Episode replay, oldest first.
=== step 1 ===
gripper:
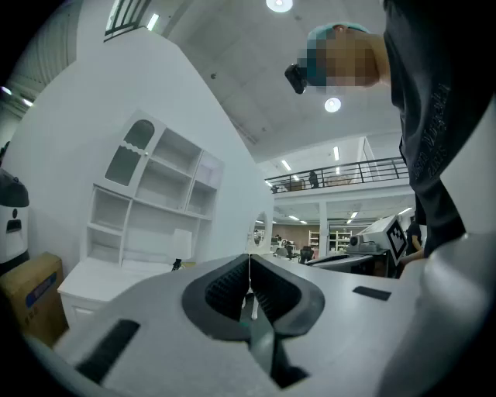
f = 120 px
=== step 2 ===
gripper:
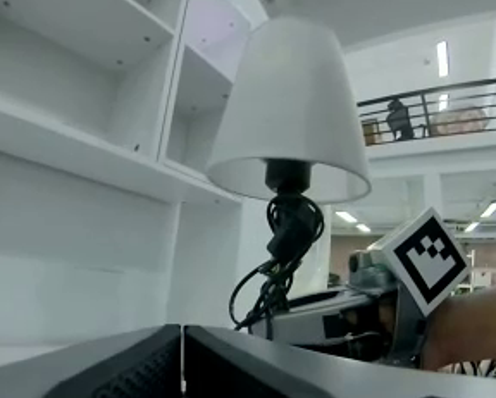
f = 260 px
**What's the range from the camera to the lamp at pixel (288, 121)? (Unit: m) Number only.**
0.21

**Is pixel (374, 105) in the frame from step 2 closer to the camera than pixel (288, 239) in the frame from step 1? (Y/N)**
Y

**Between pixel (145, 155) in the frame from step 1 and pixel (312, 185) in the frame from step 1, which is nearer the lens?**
pixel (145, 155) in the frame from step 1

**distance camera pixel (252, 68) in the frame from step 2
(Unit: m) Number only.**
0.24

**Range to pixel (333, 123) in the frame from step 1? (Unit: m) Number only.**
3.57

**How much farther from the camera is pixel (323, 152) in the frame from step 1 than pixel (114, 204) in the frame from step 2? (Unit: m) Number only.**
3.93

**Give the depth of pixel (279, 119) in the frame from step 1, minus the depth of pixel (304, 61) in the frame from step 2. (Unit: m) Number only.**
4.11

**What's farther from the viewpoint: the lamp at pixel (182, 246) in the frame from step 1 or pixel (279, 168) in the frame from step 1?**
pixel (279, 168) in the frame from step 1

